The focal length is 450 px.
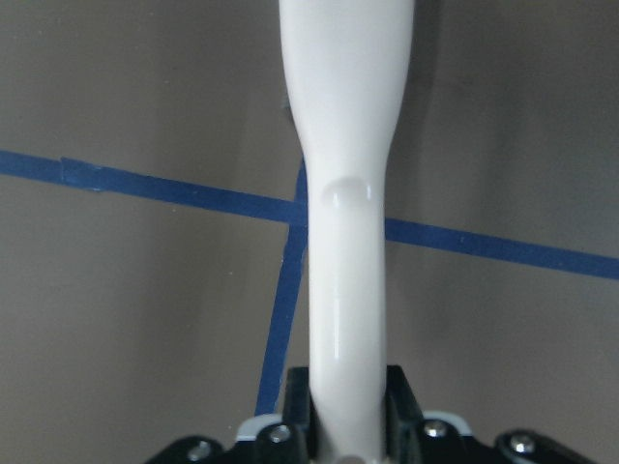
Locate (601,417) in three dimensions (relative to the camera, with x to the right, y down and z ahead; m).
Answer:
(0.144, 0.095, 0.223)

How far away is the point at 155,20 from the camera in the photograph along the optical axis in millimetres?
170

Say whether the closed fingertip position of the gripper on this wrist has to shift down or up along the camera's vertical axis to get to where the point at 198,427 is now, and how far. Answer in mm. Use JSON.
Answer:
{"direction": "down", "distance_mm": 38}

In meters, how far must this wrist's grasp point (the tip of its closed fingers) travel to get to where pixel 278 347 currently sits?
0.057

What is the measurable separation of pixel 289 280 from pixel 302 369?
5.2cm

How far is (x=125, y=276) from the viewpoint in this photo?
0.198 m

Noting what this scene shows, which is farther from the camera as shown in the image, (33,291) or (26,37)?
(33,291)

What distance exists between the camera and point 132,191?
0.188 meters

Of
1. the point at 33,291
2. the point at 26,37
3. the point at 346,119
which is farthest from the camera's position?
the point at 33,291

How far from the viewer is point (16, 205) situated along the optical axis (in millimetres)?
189

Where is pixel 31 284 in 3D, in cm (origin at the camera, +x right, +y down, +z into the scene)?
(-12.6, 2.5, 19.8)

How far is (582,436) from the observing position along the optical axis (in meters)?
0.226

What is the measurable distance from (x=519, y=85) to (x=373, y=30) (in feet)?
0.293

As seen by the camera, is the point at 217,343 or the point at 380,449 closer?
the point at 380,449

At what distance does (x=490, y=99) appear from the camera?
0.593 feet

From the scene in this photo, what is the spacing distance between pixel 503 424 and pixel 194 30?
23.0cm

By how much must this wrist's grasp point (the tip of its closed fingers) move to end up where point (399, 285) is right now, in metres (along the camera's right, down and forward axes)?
(0.027, -0.034, 0.042)

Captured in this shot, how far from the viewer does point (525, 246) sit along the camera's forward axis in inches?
7.80

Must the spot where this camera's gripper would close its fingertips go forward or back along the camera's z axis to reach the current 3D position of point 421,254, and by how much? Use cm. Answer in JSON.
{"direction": "forward", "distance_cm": 3.8}

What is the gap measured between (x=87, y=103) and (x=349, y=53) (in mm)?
116

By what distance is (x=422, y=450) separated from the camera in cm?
10.6

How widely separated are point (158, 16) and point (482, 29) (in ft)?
0.410

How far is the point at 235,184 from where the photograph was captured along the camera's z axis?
0.187 meters

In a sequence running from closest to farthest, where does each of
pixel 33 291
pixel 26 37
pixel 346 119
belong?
pixel 346 119, pixel 26 37, pixel 33 291

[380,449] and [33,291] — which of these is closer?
[380,449]

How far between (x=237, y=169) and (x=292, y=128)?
0.094ft

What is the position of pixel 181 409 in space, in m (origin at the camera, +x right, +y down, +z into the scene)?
(-0.065, 0.088, 0.217)
